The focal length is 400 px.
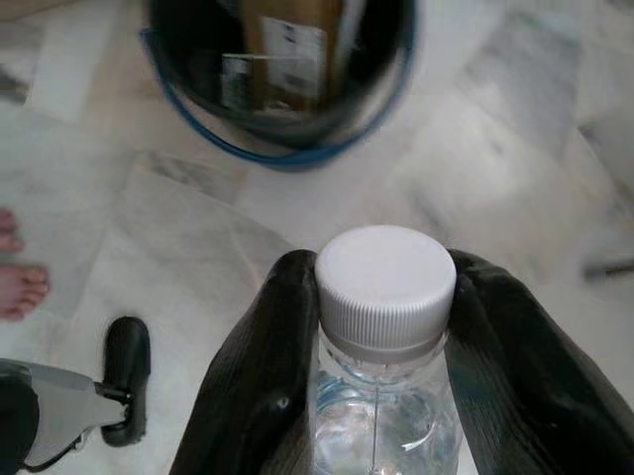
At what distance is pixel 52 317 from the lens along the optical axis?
66.6cm

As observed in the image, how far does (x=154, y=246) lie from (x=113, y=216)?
9.0 cm

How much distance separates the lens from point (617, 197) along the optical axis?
2.202ft

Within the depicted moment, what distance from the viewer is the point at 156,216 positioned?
68.1 cm

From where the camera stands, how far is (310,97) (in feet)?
1.877

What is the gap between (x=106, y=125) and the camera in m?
0.705

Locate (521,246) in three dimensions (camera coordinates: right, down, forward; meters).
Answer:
(0.339, 0.018, 0.663)

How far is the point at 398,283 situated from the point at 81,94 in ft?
2.682

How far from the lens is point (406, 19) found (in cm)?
42.5

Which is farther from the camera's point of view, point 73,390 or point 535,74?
point 535,74

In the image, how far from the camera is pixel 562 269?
657 millimetres

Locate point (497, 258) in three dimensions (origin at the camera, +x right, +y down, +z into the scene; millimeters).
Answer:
(298, 37, 661)

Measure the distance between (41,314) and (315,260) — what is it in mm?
750

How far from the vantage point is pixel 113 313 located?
663 mm

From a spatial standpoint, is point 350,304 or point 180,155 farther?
point 180,155

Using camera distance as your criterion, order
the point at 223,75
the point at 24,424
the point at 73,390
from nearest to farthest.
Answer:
the point at 24,424, the point at 73,390, the point at 223,75

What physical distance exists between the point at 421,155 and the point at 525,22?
31.7 centimetres

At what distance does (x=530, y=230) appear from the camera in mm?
666

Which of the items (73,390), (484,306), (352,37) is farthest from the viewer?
(352,37)

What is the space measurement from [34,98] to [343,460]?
33.90 inches

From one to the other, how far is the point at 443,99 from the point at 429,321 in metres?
0.699

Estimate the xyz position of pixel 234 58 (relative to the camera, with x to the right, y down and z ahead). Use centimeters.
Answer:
(-12.4, -26.6, 59.9)
